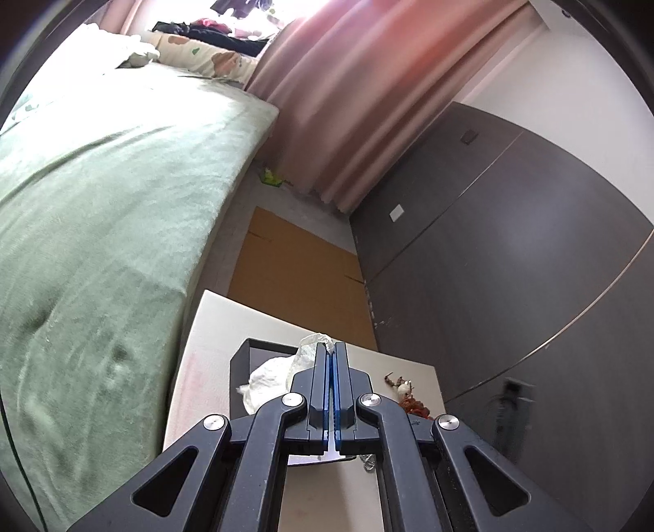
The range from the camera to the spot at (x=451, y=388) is 709mm.
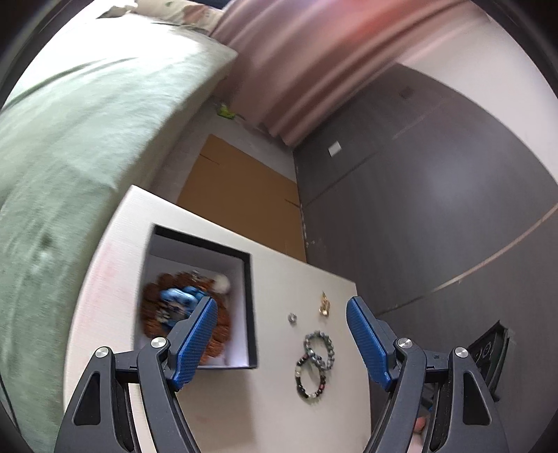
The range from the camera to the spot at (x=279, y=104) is 1246mm.
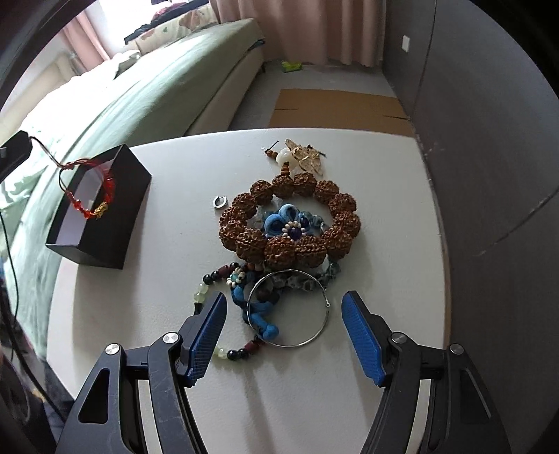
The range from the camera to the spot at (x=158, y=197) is 194mm.
